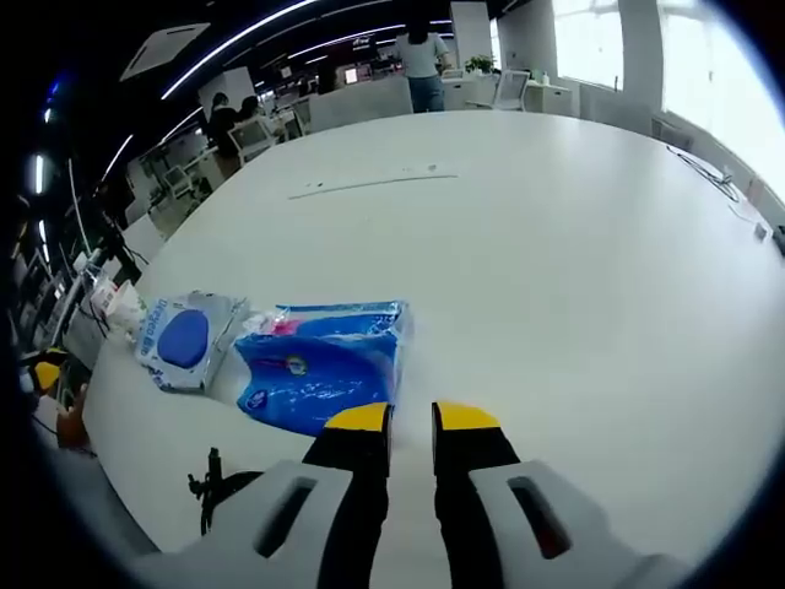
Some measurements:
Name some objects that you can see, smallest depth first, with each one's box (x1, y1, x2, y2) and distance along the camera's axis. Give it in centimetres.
- blue plastic package: [234, 301, 410, 436], 17.3 cm
- white office chair: [466, 70, 530, 112], 163.5 cm
- white cabinet: [524, 82, 575, 117], 204.7 cm
- white office chair: [229, 115, 276, 166], 207.1 cm
- white cabinet: [443, 79, 476, 110], 217.3 cm
- white office chair: [277, 108, 305, 141], 262.8 cm

